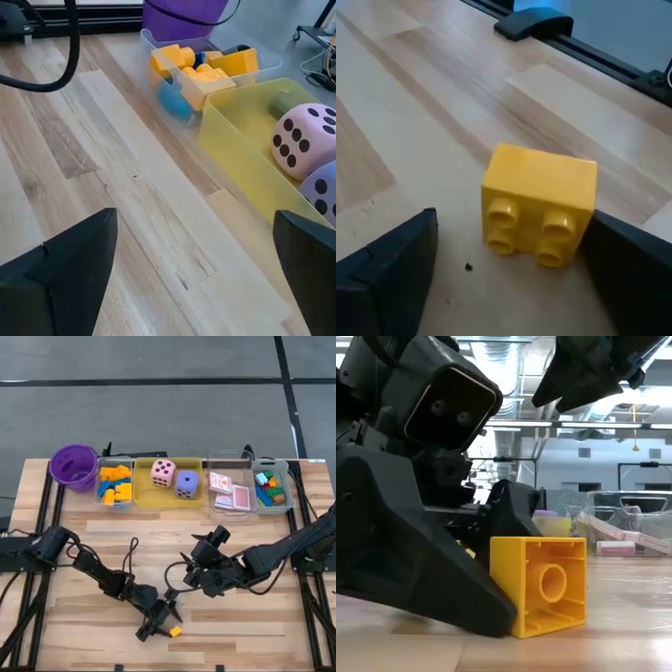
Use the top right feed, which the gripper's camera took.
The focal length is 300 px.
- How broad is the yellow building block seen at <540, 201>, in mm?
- 30 millimetres.
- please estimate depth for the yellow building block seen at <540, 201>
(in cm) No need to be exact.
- 8 centimetres.
